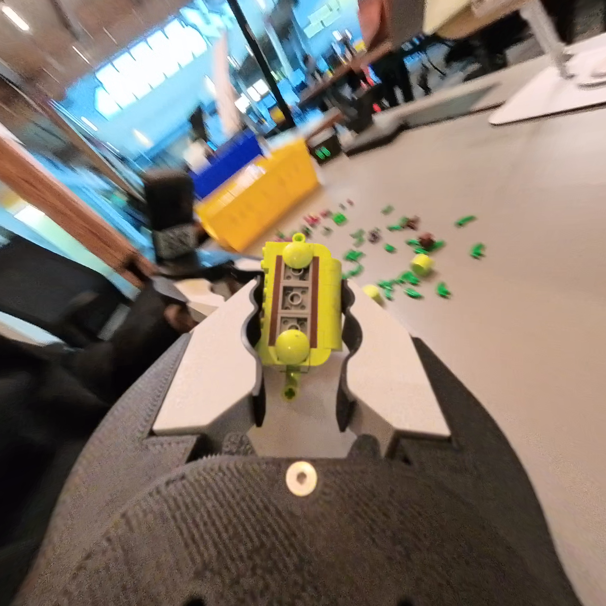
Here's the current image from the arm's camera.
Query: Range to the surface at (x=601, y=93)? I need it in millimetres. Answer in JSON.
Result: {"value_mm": 284}
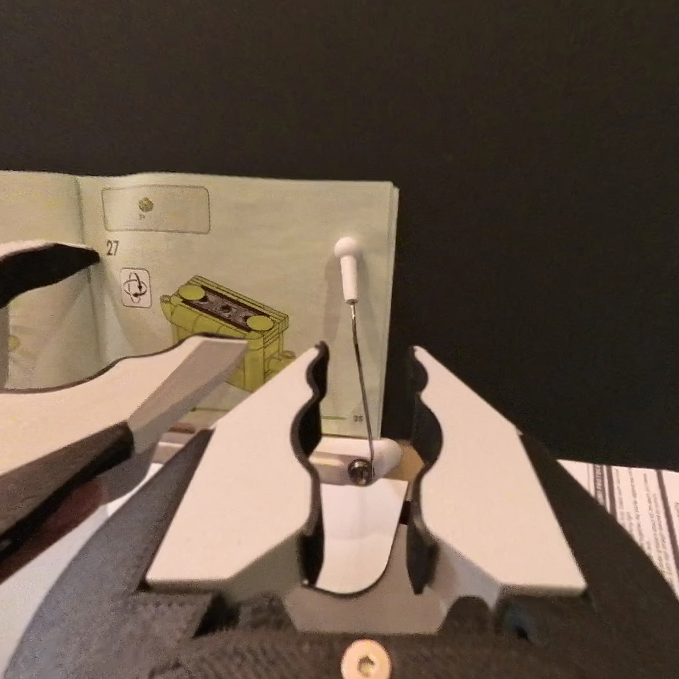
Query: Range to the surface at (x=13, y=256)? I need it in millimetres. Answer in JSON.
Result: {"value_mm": 156}
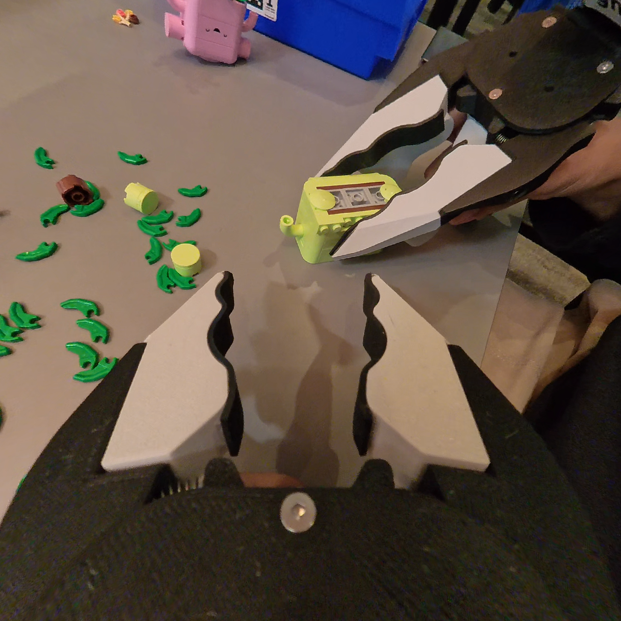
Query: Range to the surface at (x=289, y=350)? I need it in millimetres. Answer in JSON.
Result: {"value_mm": 176}
